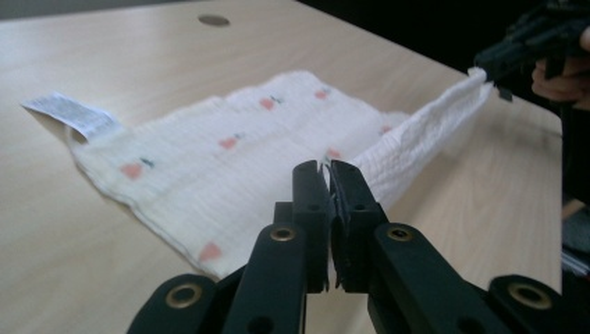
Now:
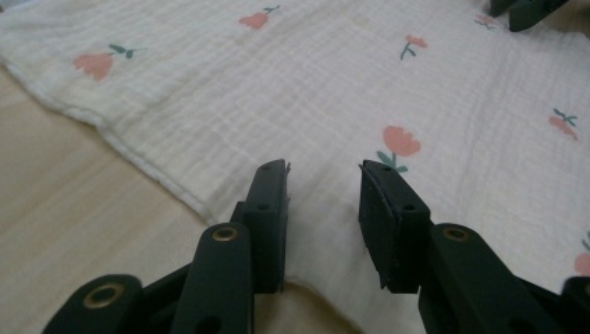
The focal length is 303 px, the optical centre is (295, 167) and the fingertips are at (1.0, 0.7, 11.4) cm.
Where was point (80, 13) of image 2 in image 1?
[127, 141]
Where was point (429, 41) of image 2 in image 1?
[343, 154]
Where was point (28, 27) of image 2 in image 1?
[99, 150]
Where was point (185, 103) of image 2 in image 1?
[180, 193]
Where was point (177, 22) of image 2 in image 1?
[181, 145]
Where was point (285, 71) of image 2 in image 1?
[243, 174]
